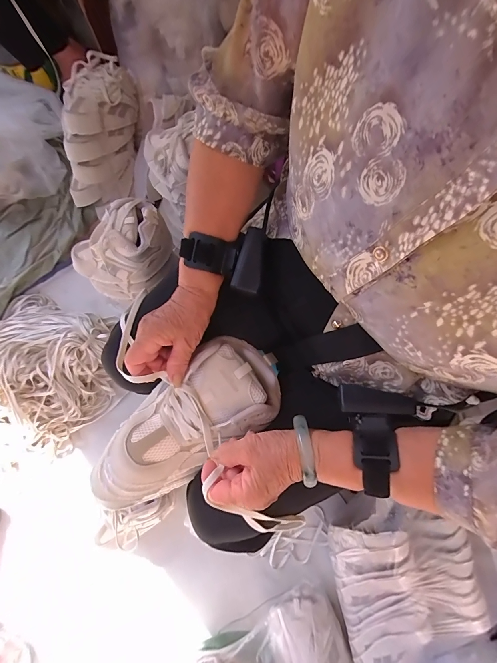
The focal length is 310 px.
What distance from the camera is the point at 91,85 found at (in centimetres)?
69.4

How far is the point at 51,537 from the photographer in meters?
0.828

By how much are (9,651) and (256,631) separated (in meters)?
0.586

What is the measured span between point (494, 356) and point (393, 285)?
7.0 centimetres

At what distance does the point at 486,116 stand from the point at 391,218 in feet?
0.202

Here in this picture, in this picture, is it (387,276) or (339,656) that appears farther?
(339,656)

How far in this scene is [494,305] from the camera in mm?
176

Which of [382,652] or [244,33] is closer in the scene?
[244,33]

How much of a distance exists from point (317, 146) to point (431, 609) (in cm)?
77.0

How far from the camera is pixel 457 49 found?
0.478 feet

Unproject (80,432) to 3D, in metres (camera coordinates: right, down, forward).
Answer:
(-0.430, 0.259, 0.800)

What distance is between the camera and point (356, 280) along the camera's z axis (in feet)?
0.735

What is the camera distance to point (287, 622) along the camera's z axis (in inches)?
24.64

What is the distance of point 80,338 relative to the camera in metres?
0.741

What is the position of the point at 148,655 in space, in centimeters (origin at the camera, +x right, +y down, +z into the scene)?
(-25.0, 80.6, 77.9)

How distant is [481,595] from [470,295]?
2.259 feet

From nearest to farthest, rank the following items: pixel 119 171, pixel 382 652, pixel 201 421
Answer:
1. pixel 201 421
2. pixel 382 652
3. pixel 119 171

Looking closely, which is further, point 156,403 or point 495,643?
point 495,643

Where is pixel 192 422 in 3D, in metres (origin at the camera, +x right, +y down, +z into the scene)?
(-0.064, 0.104, 0.356)

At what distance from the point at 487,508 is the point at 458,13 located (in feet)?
0.938

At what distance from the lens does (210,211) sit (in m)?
0.315

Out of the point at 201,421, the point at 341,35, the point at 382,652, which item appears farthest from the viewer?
the point at 382,652

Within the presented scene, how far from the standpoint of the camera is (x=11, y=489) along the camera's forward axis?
31.50 inches
